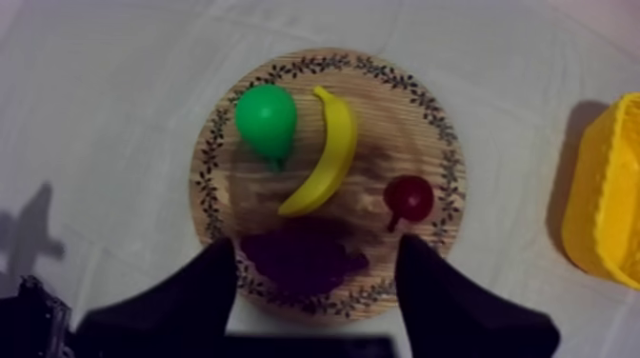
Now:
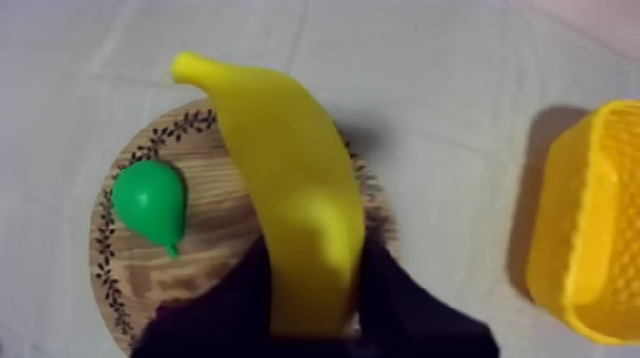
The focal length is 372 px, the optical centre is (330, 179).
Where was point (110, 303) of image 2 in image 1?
[205, 208]
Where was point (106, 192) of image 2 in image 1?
[219, 111]
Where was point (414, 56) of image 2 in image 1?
[486, 44]
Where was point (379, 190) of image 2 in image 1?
[454, 138]
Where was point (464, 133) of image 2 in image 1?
[520, 108]
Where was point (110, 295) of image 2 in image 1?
[206, 201]
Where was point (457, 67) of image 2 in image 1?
[518, 57]
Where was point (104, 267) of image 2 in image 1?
[205, 175]
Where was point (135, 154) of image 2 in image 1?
[253, 83]
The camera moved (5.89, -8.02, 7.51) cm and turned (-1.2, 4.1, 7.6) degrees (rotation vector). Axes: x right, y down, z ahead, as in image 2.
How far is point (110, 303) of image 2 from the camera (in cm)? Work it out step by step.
Same point in image 1: (205, 208)
Lens distortion: too large to triangulate
Depth ≈ 31.1 cm
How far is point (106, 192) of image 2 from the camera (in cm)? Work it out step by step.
Same point in image 1: (219, 111)
Lens distortion: too large to triangulate
Depth ≈ 32.3 cm
